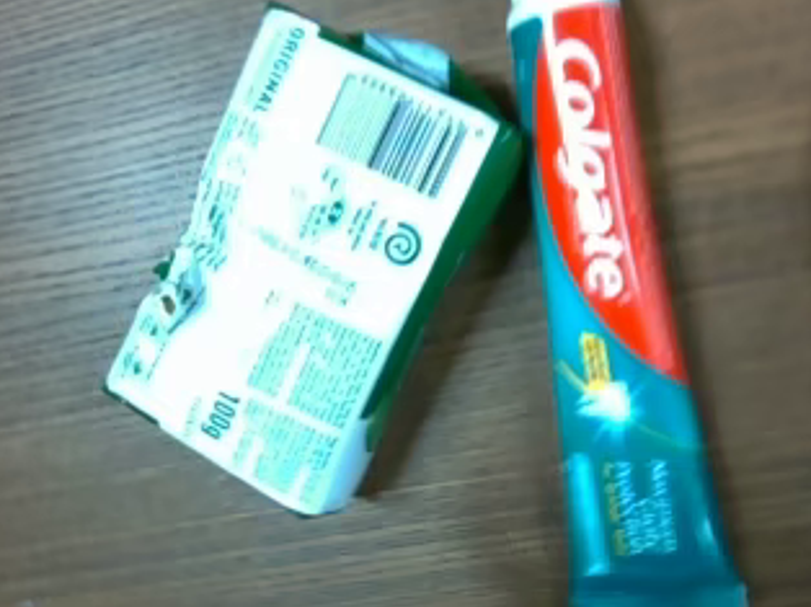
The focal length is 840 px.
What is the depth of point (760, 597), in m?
0.17
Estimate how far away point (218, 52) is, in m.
0.19
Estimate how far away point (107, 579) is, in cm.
21.1
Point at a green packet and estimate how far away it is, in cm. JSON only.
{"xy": [362, 158], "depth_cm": 15.6}
